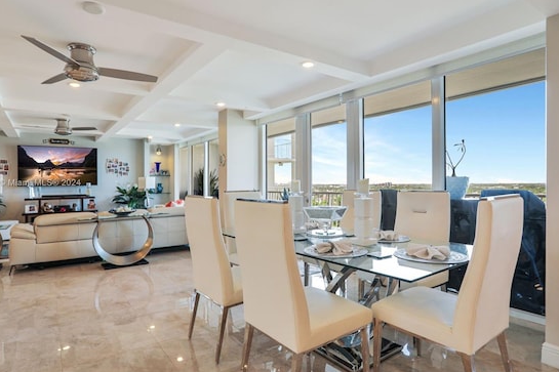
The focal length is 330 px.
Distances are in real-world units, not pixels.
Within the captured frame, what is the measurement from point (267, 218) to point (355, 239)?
112 centimetres

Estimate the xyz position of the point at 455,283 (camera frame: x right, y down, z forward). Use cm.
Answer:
(176, 97, 330)

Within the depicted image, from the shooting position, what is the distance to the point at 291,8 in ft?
8.25

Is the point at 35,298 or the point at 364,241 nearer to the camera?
the point at 364,241

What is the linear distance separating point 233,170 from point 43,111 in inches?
130

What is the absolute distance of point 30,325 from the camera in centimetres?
276

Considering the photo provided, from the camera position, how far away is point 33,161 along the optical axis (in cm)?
855

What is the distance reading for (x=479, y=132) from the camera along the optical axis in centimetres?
327

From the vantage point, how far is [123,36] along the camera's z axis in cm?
294

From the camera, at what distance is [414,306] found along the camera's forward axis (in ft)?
6.17

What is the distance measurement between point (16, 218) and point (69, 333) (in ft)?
25.6

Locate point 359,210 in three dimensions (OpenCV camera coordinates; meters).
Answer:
(0.59, 0.18, 2.42)

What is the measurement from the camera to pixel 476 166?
3292 millimetres

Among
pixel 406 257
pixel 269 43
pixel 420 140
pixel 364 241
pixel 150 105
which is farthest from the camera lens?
pixel 150 105

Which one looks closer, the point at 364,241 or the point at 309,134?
the point at 364,241

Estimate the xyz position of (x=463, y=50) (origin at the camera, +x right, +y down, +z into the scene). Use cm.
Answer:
(165, -122, 296)

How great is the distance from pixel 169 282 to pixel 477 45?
4.00m

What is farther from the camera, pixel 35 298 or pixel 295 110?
pixel 295 110

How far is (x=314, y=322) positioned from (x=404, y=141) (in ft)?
9.63

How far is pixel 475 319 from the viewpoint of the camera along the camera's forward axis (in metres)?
1.57

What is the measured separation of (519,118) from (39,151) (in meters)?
10.2

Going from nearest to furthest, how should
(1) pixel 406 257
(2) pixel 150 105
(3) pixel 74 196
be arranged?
1. (1) pixel 406 257
2. (2) pixel 150 105
3. (3) pixel 74 196

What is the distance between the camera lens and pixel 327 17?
8.78 feet
